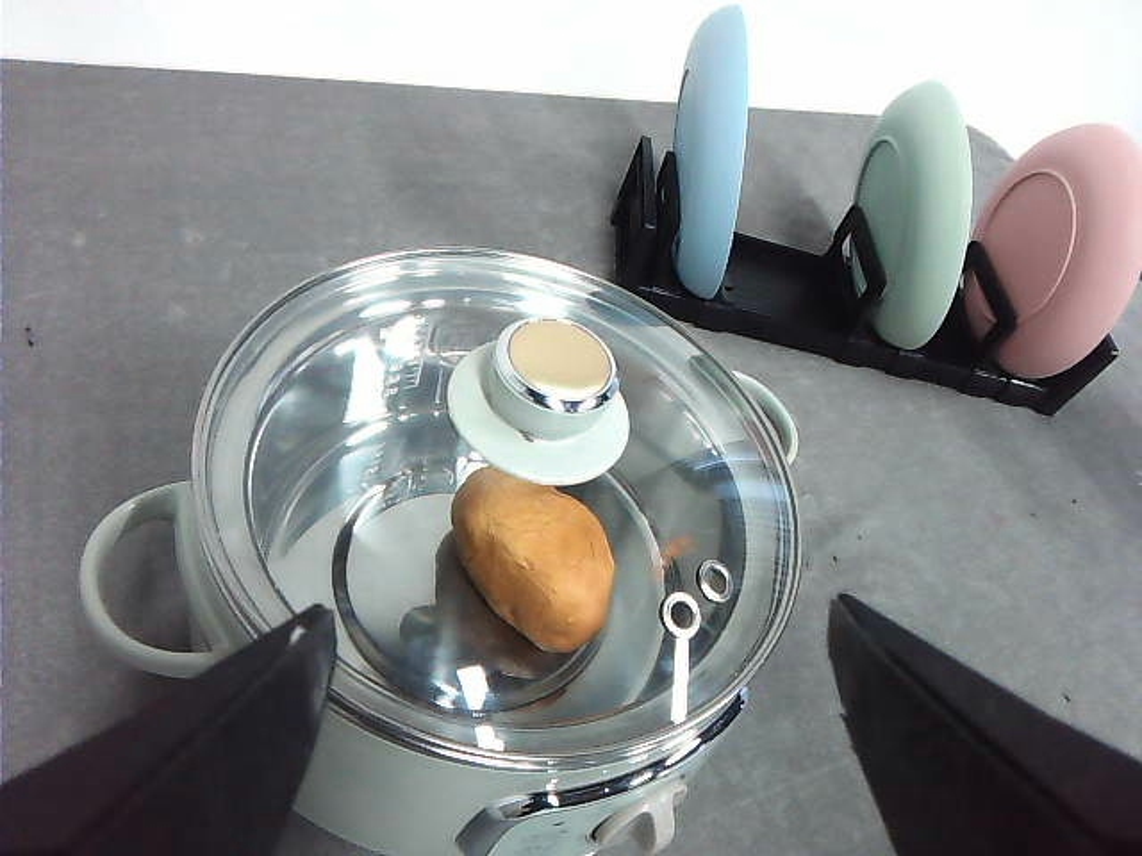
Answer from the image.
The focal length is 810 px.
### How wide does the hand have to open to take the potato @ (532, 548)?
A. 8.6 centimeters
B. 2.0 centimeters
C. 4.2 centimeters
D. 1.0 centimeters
A.

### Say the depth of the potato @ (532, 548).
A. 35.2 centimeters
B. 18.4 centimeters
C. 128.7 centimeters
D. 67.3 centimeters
A.

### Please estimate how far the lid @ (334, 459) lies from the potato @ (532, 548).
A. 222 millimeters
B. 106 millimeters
B.

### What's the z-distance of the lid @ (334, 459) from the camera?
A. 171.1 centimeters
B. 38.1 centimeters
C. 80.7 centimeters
B.

